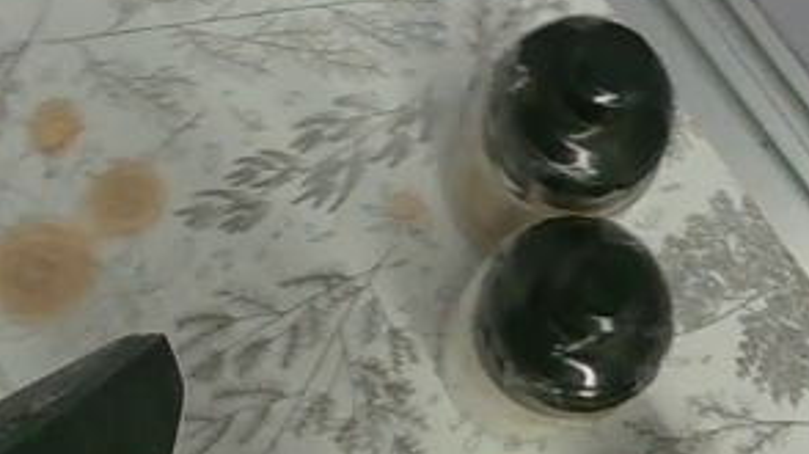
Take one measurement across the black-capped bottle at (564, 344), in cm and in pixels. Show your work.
True size ≈ 5.6 cm
Endpoints: (501, 249), (610, 412)
Size in the image = √((610 - 501)² + (412 - 249)²) = 196 px
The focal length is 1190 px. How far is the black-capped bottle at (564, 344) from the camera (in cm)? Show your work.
Depth = focal length · true size / size in the image = 1190 · 5.6 / 196 = 34.0 cm
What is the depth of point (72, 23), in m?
0.46
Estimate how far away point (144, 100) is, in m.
0.45
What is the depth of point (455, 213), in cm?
46.1
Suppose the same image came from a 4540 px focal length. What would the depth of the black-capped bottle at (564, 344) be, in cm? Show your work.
Depth = focal length · true size / size in the image = 4540 · 5.6 / 196 = 129.7 cm
